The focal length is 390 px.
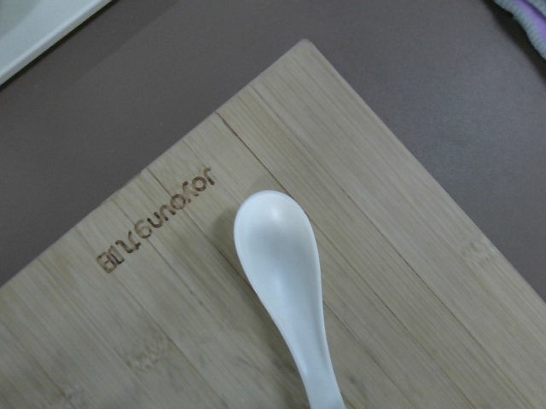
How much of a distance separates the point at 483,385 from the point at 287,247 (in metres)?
0.122

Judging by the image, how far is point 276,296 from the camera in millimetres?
181

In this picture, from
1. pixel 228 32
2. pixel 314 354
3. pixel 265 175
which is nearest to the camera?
pixel 314 354

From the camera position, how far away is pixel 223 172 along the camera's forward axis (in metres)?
0.198

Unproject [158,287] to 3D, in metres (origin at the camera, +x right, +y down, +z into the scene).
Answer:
(-0.056, 0.041, 0.190)

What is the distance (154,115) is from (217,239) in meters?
0.077

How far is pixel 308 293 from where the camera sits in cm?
18.2

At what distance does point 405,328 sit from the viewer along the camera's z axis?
197 mm

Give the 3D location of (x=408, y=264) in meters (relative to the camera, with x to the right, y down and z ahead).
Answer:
(0.068, 0.031, 0.200)

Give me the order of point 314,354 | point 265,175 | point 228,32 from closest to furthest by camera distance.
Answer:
point 314,354 → point 265,175 → point 228,32

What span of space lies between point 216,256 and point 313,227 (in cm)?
5.0

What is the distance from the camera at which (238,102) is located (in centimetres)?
20.1

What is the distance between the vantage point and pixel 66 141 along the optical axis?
209 mm

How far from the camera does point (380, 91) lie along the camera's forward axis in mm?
224

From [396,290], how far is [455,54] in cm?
14.1

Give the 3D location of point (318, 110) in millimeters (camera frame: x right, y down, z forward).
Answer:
(23, -48, 204)

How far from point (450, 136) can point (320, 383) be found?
15.0 centimetres

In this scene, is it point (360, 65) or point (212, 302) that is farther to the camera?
point (360, 65)

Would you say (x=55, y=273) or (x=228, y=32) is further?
(x=228, y=32)

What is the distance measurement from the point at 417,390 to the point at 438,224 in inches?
3.28

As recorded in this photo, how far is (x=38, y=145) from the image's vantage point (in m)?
0.208

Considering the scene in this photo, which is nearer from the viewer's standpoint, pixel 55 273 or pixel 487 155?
pixel 55 273

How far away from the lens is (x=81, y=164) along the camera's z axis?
0.684 ft
